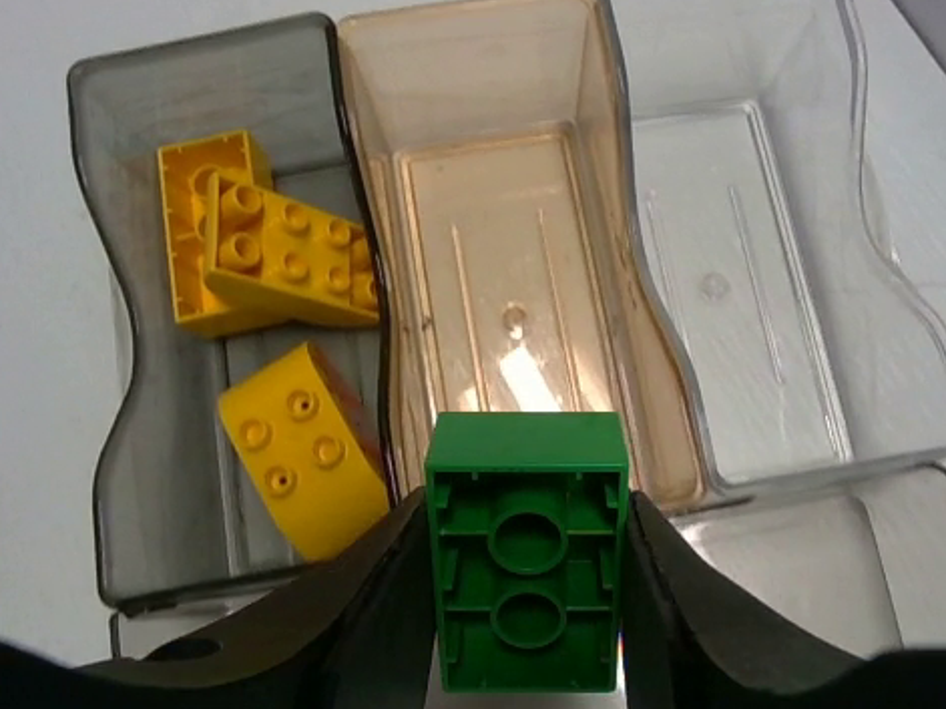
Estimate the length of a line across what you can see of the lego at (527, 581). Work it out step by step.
True span ~ 5.0 cm
Edges: (527, 414), (527, 689)
Span in pixels = 689 - 414 = 275 px
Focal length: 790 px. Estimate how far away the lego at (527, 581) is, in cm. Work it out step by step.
Depth = focal length * true span / span in pixels = 790 * 5.0 / 275 = 14.4 cm
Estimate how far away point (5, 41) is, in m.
0.299
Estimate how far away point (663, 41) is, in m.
0.261
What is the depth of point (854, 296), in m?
0.277
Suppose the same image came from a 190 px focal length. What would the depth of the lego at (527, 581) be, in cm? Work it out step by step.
Depth = focal length * true span / span in pixels = 190 * 5.0 / 275 = 3.5 cm
